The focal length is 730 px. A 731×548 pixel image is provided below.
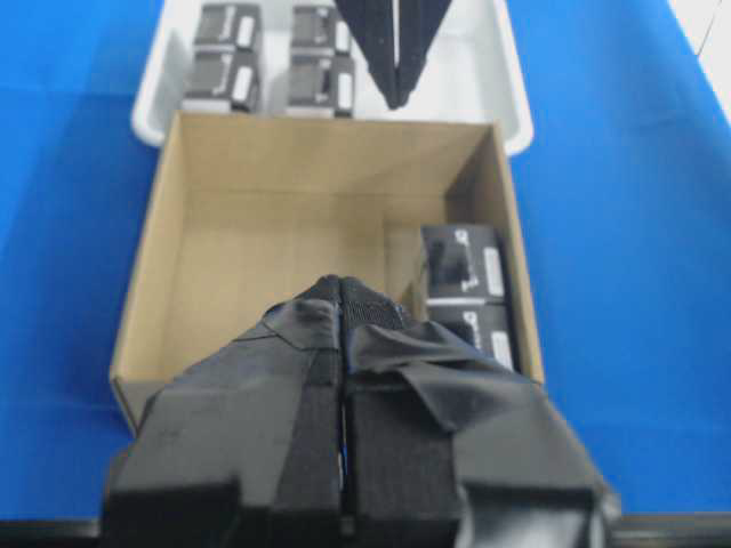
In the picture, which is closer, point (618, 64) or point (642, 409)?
point (642, 409)

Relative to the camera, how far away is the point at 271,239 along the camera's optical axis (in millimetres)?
503

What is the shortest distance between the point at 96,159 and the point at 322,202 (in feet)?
0.575

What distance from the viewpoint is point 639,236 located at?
1.705 ft

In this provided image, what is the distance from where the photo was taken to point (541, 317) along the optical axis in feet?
1.551

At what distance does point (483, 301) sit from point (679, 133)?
11.29 inches

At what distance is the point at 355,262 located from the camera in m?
0.493

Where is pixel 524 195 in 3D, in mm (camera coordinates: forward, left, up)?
(540, -128, 55)

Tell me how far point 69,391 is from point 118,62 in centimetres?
31.5

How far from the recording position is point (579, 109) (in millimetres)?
603

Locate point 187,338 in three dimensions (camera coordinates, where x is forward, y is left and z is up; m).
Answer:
(0.451, 0.102, -0.043)

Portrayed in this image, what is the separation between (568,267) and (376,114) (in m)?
0.198

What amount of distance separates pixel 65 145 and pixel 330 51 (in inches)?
8.44

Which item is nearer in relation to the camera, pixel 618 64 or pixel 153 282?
pixel 153 282

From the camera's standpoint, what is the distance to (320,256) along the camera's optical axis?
495 millimetres

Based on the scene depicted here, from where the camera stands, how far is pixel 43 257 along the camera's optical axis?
19.16 inches

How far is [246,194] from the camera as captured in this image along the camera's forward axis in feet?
1.733

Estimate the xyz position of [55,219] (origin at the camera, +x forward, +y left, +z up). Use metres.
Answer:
(0.507, 0.208, 0.035)

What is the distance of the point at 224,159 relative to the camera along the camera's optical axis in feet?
1.663

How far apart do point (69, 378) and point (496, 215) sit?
28.2cm

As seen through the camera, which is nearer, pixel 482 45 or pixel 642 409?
pixel 642 409
